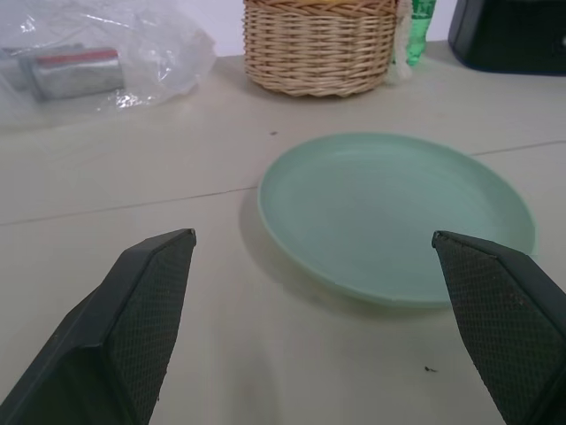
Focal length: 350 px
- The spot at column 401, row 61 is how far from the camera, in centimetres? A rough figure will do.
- 48 centimetres
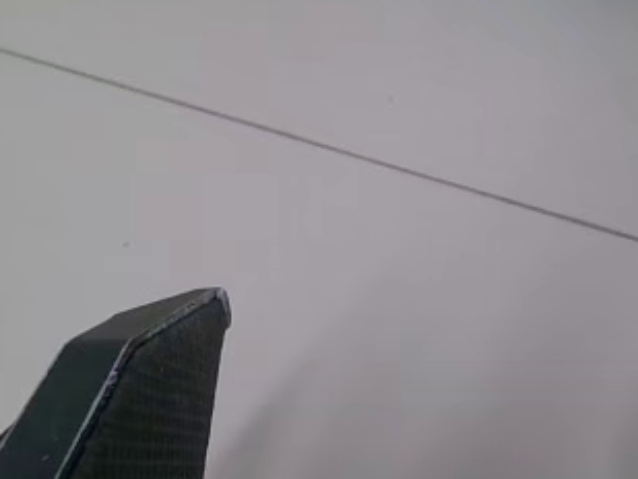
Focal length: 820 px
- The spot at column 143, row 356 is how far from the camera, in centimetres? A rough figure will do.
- 8 centimetres
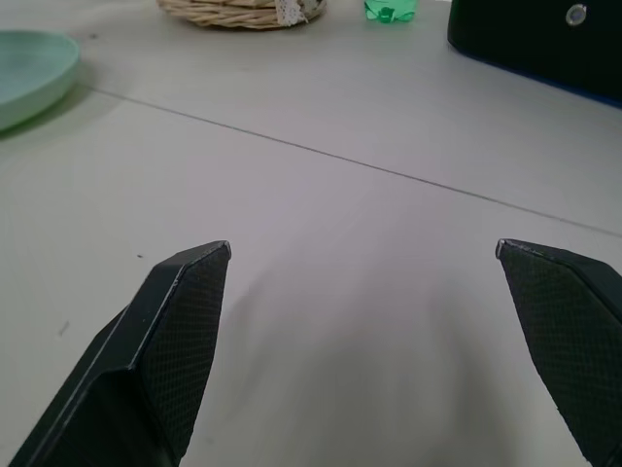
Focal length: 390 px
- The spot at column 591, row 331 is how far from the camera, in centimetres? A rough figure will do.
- 7 centimetres
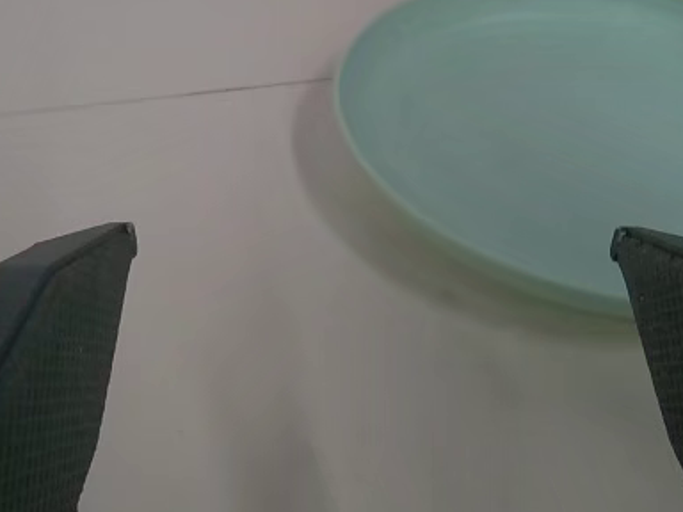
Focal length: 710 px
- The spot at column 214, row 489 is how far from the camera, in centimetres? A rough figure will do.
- 17 centimetres
